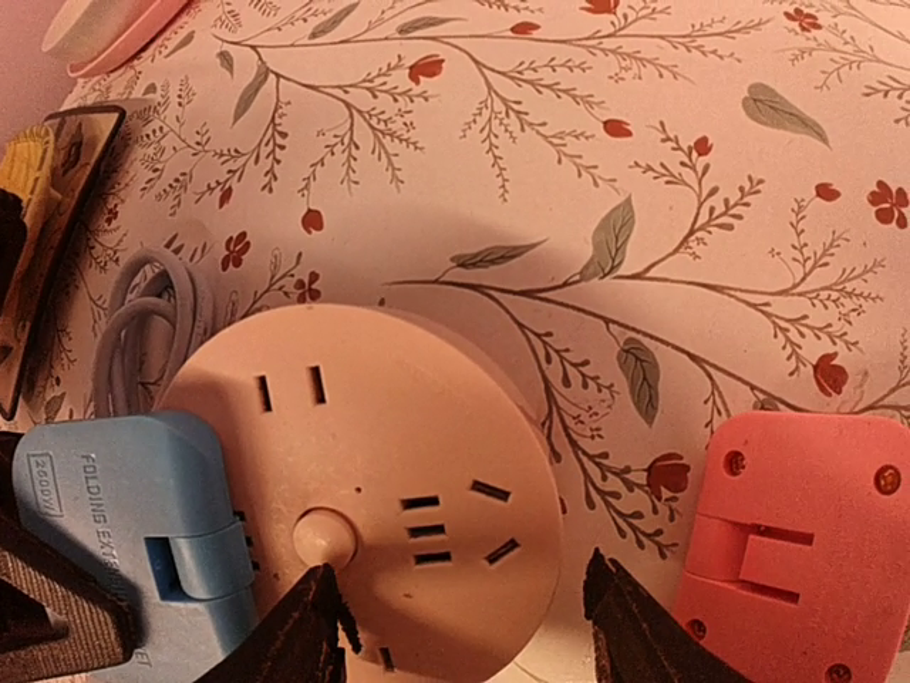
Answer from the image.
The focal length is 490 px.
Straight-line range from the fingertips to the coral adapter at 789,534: 2.8 inches.
